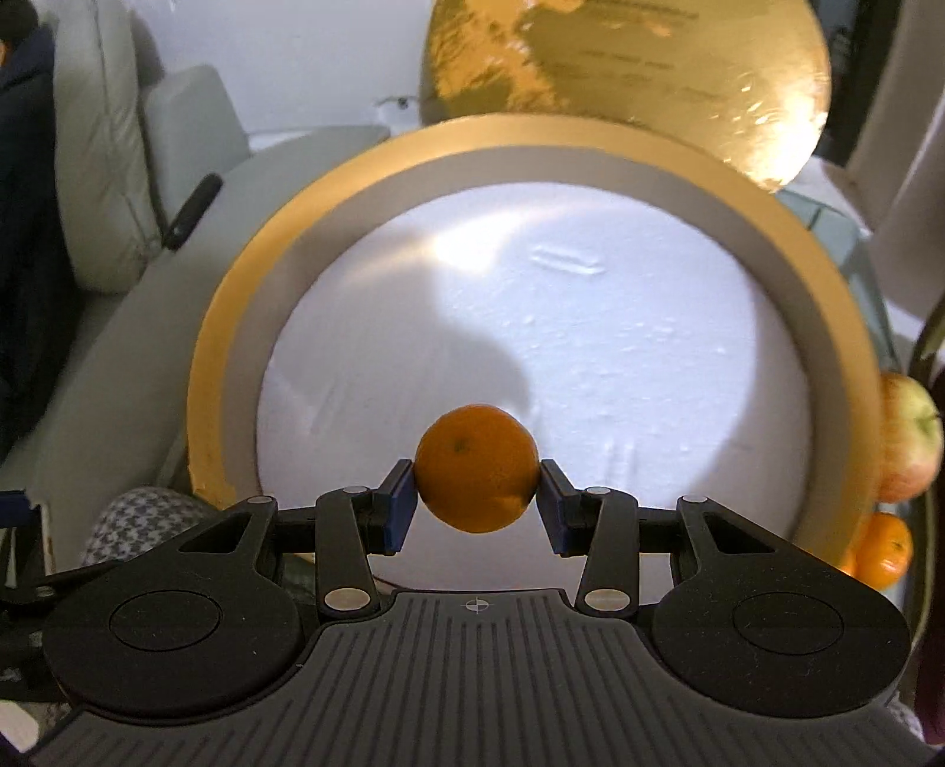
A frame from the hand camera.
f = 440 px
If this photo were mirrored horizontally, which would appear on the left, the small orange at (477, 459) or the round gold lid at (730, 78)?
the round gold lid
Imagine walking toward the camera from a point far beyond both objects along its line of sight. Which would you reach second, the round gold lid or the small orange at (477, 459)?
the small orange
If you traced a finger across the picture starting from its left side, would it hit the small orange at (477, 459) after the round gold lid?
no
